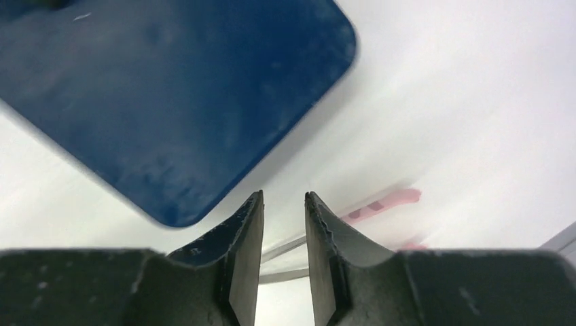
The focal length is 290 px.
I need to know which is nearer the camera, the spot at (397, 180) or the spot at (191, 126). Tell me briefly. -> Should be the spot at (191, 126).
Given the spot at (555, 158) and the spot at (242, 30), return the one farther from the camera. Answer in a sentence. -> I think the spot at (555, 158).
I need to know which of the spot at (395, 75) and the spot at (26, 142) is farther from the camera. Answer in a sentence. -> The spot at (395, 75) is farther.
